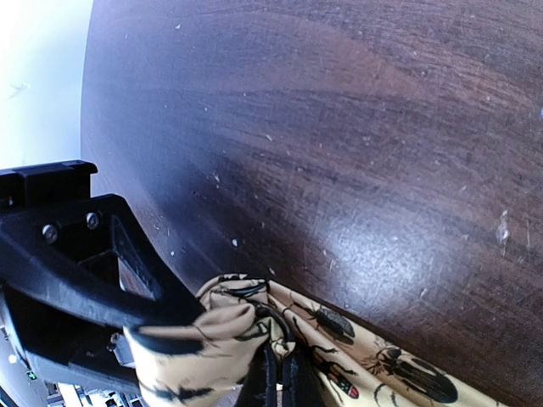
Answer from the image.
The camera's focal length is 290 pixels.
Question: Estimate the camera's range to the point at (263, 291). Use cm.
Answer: 10.0 centimeters.

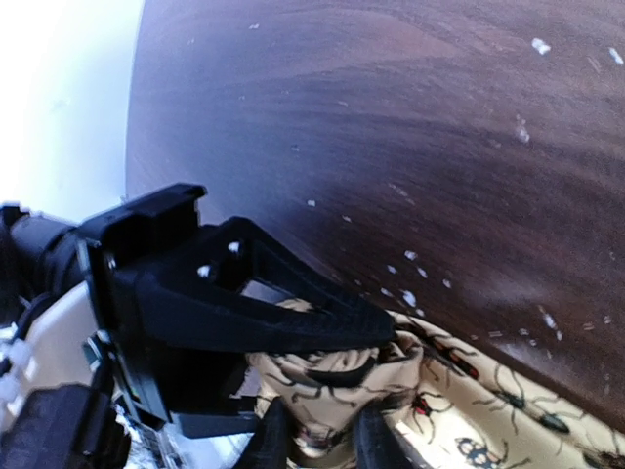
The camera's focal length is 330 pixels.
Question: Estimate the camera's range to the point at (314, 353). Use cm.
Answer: 9.6 centimeters.

